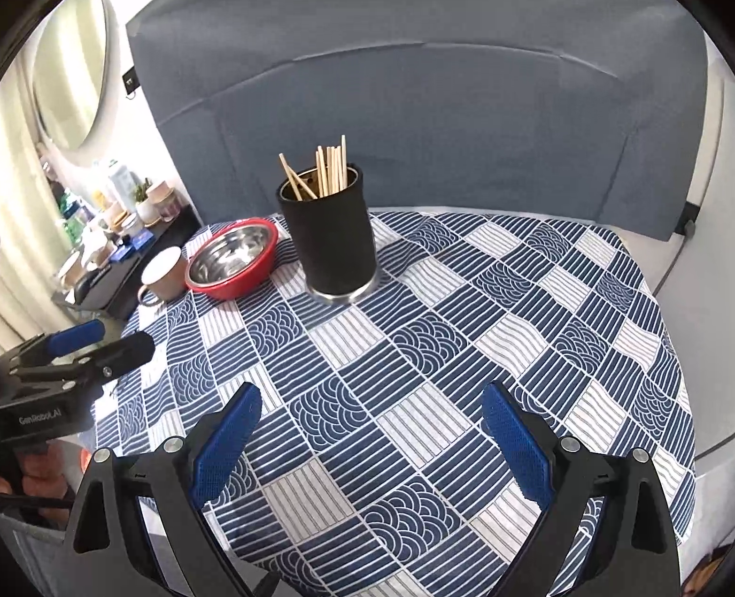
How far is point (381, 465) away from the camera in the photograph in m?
0.256

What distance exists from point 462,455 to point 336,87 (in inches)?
21.08

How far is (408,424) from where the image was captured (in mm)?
282

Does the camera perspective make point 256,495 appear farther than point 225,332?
No

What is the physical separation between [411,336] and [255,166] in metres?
0.456

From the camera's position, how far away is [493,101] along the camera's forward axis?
1.125 ft

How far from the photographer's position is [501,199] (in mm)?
478

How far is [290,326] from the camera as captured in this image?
0.392m

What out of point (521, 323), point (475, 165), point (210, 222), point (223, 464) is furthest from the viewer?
point (210, 222)

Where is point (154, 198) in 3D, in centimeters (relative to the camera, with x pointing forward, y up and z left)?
(54.0, 25.0, 52.4)

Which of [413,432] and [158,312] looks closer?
[413,432]

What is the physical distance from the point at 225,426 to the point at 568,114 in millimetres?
557

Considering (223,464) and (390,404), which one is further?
(390,404)

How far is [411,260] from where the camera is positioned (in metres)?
0.438

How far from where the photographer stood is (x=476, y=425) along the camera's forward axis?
0.267 meters

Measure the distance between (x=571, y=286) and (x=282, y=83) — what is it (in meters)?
0.574

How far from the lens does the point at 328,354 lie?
0.354m

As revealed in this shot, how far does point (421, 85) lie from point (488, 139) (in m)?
0.140

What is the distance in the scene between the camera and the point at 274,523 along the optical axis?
0.722ft

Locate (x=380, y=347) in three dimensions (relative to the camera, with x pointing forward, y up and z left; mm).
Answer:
(350, -60, -16)

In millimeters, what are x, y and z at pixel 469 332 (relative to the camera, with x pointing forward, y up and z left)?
(346, -42, -128)

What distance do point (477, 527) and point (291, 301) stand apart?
14.96 inches

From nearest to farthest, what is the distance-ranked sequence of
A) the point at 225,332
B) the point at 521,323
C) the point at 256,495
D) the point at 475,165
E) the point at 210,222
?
the point at 256,495, the point at 521,323, the point at 225,332, the point at 475,165, the point at 210,222
